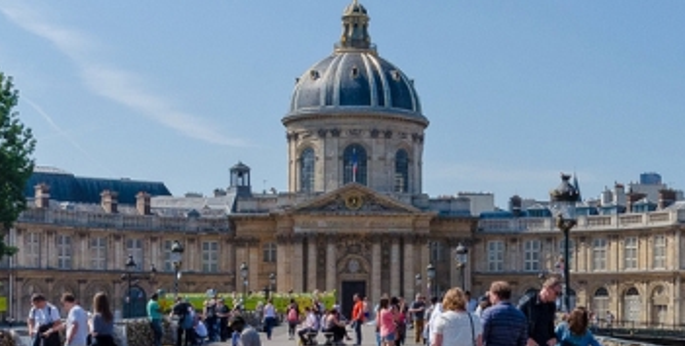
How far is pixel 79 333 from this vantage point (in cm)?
2386

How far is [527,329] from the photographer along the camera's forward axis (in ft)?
52.6

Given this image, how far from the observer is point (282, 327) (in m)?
72.3

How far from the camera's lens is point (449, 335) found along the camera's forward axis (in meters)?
14.1

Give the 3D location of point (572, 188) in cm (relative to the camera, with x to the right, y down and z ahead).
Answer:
(433, 29, 2617)

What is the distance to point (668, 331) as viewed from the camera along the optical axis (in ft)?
245

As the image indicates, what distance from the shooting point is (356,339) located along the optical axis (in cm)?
4947

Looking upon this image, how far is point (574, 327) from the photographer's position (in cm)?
1710

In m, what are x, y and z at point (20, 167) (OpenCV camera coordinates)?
(-12.67, -0.19, 57.14)

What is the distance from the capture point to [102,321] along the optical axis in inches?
923

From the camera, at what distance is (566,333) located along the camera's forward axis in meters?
17.3
